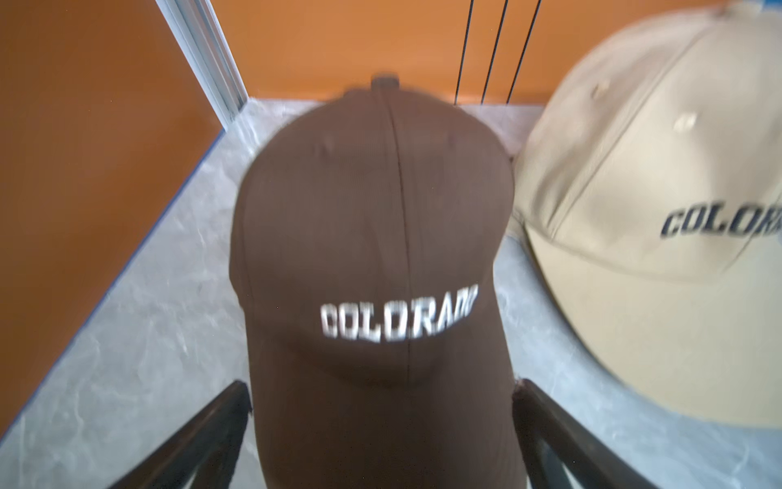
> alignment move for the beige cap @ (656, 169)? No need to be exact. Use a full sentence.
In the wrist camera view, aligning the jaws with the beige cap @ (656, 169) takes a move of 16 centimetres to the right and 5 centimetres up.
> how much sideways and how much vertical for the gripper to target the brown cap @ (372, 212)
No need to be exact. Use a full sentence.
In the plane normal to the approach direction, the tool must move to align with the brown cap @ (372, 212) by 0 centimetres to the left and 5 centimetres up.
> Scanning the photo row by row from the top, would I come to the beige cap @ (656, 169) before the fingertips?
Yes.
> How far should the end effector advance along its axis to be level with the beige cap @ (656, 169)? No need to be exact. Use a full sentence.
Moving straight along its axis, the tool tip reaches the level of the beige cap @ (656, 169) after 10 centimetres.
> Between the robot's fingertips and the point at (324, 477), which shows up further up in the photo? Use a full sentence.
The robot's fingertips are further up in the photo.
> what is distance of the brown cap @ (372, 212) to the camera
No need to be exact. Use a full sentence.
By my estimate, the brown cap @ (372, 212) is 11 centimetres from the camera.
